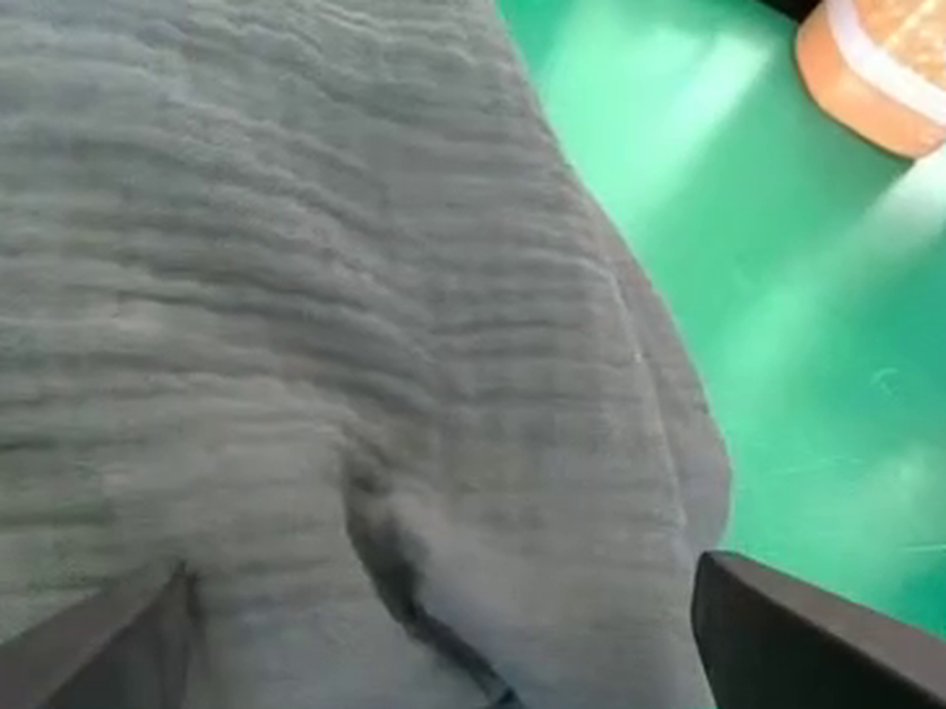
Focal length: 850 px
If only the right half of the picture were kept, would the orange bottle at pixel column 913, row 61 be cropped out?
no
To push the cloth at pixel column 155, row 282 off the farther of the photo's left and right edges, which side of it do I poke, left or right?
left
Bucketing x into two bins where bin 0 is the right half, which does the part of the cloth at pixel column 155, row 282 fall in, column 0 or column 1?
column 1
